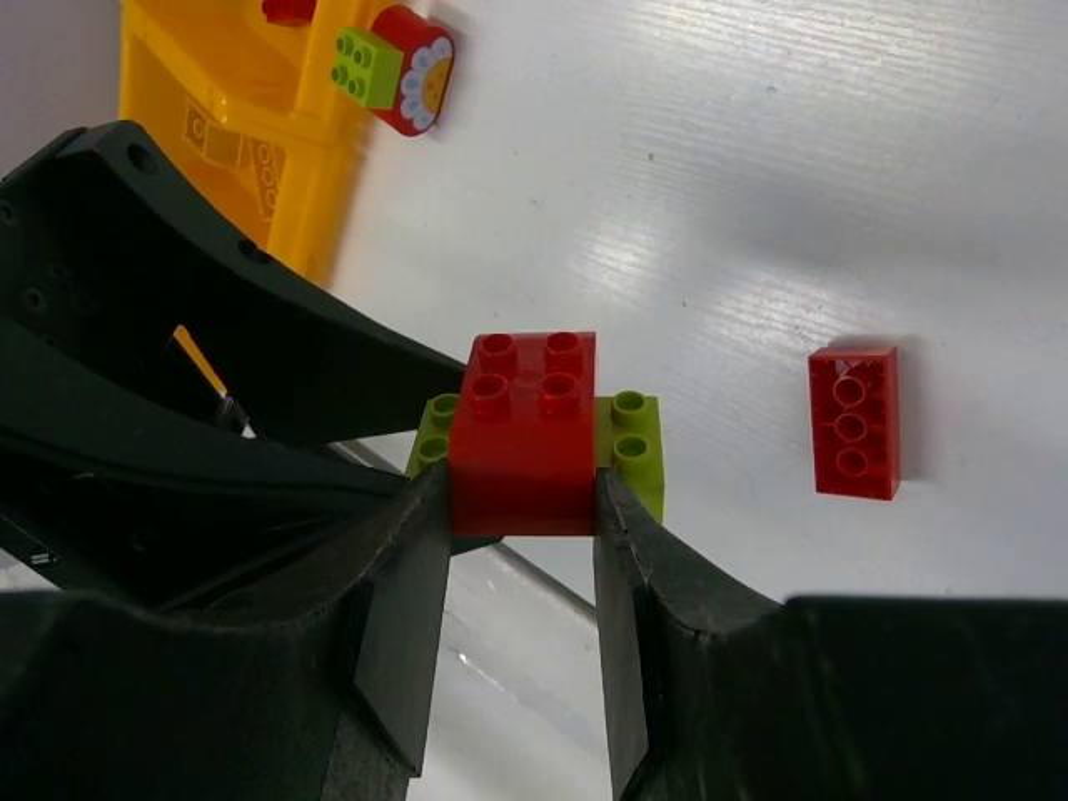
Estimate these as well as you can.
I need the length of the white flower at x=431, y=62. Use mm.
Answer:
46 millimetres
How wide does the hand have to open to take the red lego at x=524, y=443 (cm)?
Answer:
3.2 centimetres
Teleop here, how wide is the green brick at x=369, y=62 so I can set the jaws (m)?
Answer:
0.036 metres
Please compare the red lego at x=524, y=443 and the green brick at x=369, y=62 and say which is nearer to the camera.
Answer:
the red lego
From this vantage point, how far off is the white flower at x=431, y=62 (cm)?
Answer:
37.0 centimetres
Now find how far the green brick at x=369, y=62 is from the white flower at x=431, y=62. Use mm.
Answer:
41 millimetres
